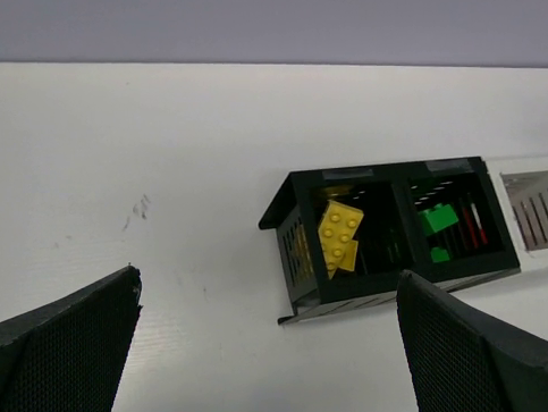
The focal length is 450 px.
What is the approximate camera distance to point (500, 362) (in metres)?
0.075

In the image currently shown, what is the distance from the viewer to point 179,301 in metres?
0.424

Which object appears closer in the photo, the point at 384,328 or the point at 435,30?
the point at 384,328

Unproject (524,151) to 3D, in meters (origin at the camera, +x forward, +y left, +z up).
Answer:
(0.603, -0.346, 0.075)

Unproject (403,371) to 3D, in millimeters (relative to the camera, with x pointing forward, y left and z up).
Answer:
(449, -134, -172)

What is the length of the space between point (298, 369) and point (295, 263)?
11.0cm

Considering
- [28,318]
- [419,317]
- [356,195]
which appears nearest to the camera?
[28,318]

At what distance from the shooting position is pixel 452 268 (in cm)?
35.6

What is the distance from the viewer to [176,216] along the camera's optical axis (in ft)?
1.489

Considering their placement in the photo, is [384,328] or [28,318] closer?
[28,318]

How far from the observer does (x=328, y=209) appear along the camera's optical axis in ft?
1.261

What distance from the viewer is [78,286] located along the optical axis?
1.339 feet

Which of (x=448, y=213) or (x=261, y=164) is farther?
(x=261, y=164)

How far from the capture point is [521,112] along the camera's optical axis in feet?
2.063

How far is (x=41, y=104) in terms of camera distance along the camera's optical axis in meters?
0.463

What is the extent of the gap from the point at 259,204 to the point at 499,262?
240 mm

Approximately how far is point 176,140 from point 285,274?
185 mm

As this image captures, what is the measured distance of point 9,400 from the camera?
0.261ft

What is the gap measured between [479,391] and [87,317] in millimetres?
91

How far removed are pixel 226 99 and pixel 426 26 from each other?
25.9cm

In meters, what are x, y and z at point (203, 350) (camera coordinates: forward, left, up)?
(0.413, 0.066, -0.135)

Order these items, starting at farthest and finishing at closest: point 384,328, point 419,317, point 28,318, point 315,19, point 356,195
1. point 315,19
2. point 384,328
3. point 356,195
4. point 419,317
5. point 28,318

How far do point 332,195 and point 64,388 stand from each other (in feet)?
0.994
